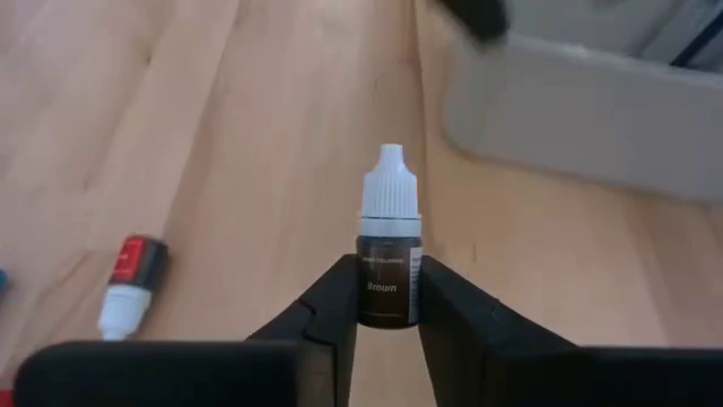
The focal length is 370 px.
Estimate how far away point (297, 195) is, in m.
0.202
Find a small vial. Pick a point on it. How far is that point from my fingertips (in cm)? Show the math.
Where the fingertips would meet: pixel (394, 268), depth: about 10.9 cm
Small vial: pixel (390, 221), depth: about 9.4 cm
Ahead = object depth - fingertip depth = 9.4 - 10.9 = -1.5 cm
Right of the fingertips: about -0.2 cm
Down from the fingertips: about -1.5 cm
Distance = sqrt(ahead^2 + right^2 + down^2) = sqrt((-1.5)^2 + (-0.2)^2 + (-1.5)^2) = 2.1 cm
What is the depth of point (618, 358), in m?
0.034
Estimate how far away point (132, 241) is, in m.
0.165
